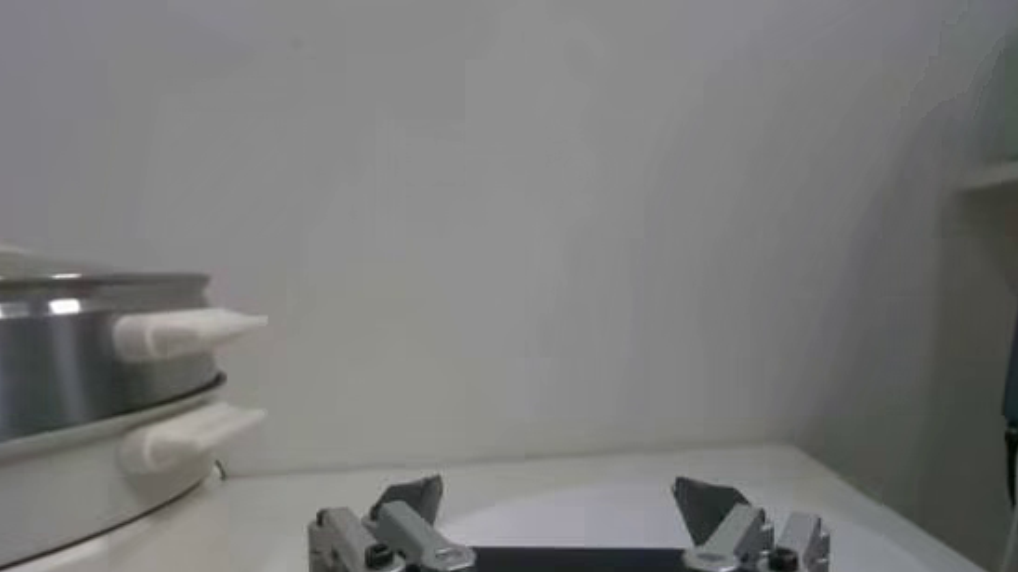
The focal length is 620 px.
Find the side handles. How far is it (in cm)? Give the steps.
Position in the image: (190, 332)
Endpoints: (114, 340), (257, 328)
Apparent size = sqrt((257 - 114)^2 + (340 - 328)^2) = 144 px
Physical size ≈ 7.6 cm
Distance from the camera = focal length * physical size / apparent size = 620 * 7.6 / 144 = 32.7 cm
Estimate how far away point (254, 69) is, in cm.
60.1
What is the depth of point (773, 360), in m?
0.667
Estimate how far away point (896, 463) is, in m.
0.695
